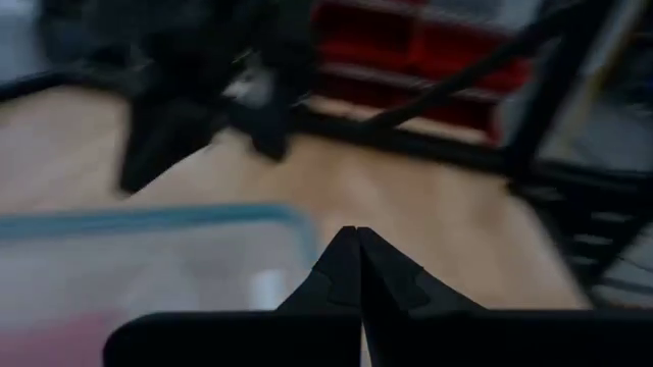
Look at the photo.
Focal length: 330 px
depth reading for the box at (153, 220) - 31.4 centimeters.
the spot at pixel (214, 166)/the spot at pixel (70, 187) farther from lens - The spot at pixel (214, 166).
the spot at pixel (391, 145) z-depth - 52.0 centimeters.
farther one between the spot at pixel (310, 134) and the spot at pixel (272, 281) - The spot at pixel (310, 134).
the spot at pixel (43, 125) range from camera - 42.8 centimeters.
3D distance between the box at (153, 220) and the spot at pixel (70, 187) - 10.3 centimeters.
